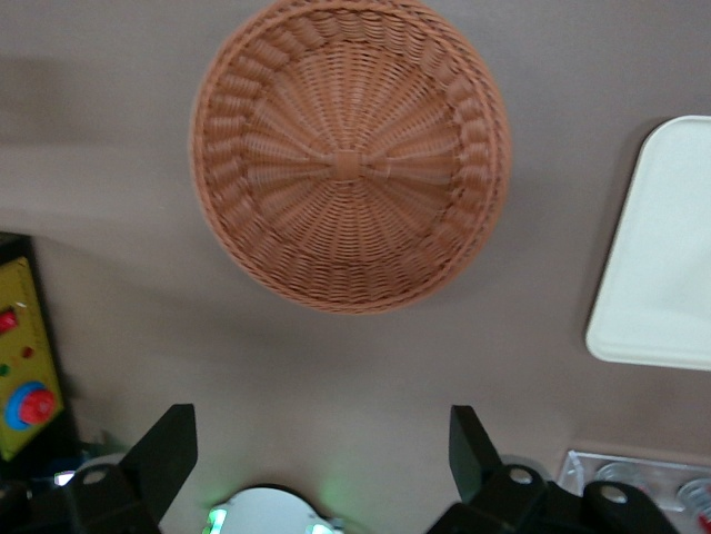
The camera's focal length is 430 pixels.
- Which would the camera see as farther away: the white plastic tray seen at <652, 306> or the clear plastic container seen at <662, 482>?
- The clear plastic container
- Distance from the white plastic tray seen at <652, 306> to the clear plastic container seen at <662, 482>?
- 26.8 centimetres
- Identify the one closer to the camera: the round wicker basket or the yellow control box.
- The round wicker basket
